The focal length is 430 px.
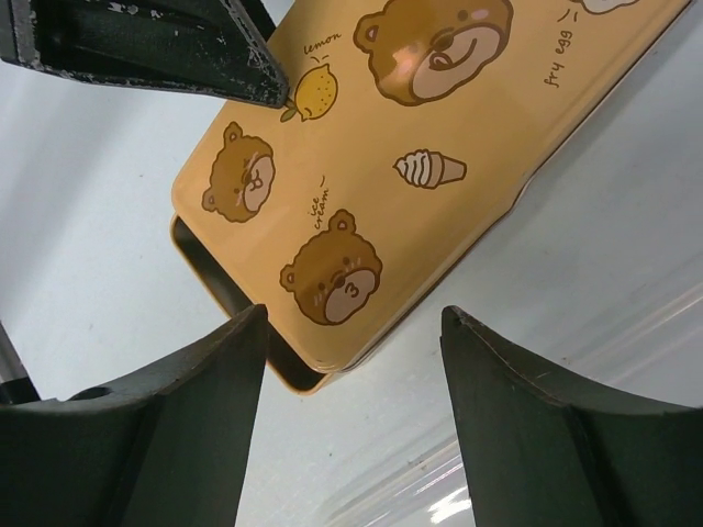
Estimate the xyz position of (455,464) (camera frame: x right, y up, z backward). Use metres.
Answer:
(0.049, -0.098, -0.210)

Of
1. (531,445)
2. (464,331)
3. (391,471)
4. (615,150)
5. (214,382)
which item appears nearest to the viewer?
(531,445)

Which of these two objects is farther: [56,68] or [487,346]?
[56,68]

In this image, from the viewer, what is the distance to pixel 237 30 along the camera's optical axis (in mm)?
153

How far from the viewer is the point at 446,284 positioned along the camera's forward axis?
0.210 meters

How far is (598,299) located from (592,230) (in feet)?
0.097

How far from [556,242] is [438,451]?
0.116 m

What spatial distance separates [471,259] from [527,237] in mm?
27

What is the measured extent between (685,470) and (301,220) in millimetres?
148

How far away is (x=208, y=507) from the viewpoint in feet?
0.304

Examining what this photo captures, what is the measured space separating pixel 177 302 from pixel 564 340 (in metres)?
0.236

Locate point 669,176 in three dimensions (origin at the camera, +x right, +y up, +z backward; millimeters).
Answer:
(125, 36, -170)

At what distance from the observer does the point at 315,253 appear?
0.172 m

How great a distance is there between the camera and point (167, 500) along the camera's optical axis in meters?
0.075

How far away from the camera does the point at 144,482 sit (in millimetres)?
66

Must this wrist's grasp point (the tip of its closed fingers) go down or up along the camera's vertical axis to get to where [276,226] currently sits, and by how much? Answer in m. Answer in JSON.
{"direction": "up", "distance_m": 0.033}

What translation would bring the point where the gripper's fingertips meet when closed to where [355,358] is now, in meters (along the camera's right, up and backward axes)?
(0.001, -0.018, -0.016)

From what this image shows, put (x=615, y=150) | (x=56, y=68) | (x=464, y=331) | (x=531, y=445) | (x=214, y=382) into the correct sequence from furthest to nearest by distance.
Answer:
(x=615, y=150), (x=56, y=68), (x=464, y=331), (x=214, y=382), (x=531, y=445)

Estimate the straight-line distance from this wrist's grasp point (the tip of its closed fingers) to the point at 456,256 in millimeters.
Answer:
42

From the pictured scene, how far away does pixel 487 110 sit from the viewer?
0.146 meters

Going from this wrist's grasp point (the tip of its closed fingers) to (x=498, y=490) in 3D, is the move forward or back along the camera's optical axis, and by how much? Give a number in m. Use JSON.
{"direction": "back", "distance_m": 0.059}

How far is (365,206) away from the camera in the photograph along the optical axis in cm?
16.4

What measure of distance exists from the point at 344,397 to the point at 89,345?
22.5 centimetres

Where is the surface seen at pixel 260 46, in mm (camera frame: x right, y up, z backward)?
(-36, 82, -159)

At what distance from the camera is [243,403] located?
0.119 meters

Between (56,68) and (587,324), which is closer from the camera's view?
(56,68)
